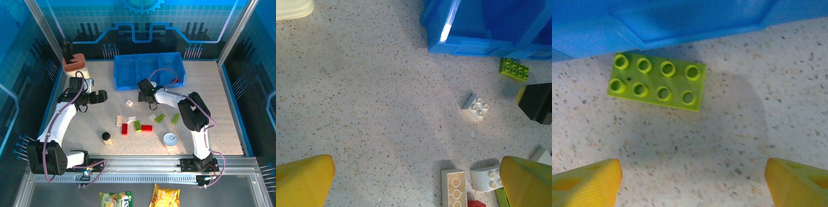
left or right of the jaws: the green lego at column 514, row 69
a: left b: right
b
